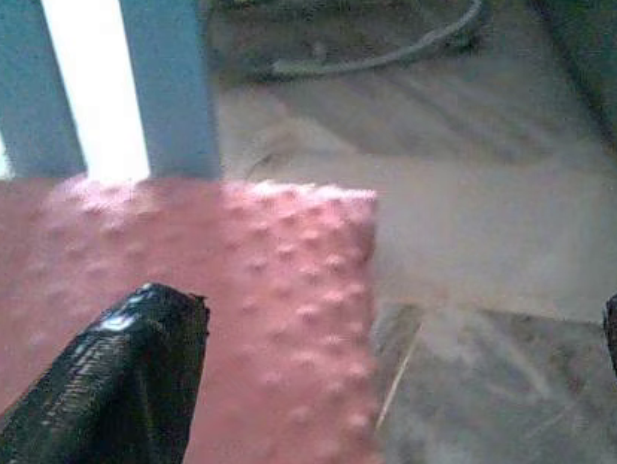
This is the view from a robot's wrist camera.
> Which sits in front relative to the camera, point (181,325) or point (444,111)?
Point (181,325)
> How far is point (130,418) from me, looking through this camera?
7.2cm
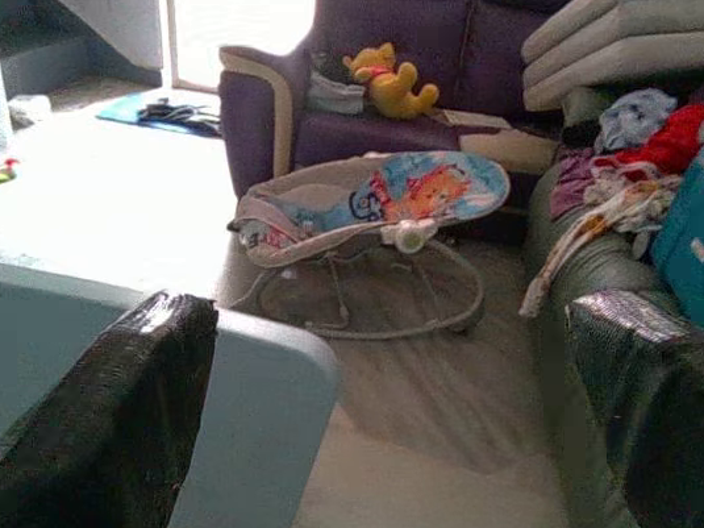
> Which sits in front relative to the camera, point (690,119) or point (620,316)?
Point (620,316)
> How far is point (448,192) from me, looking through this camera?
135.6cm
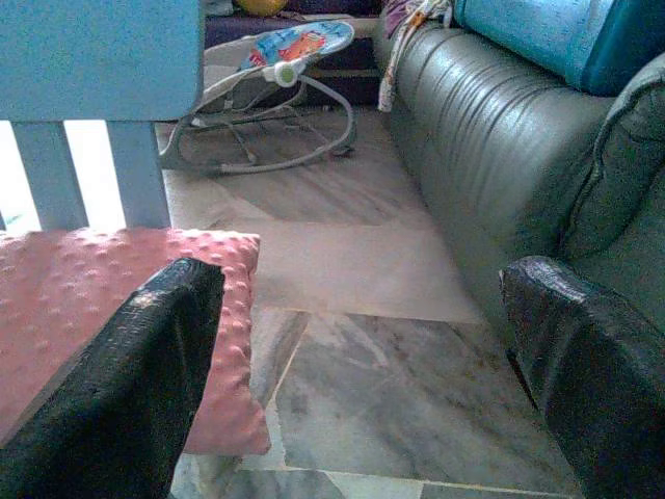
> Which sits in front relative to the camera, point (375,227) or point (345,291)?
Point (345,291)
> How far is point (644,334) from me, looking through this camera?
6.5cm
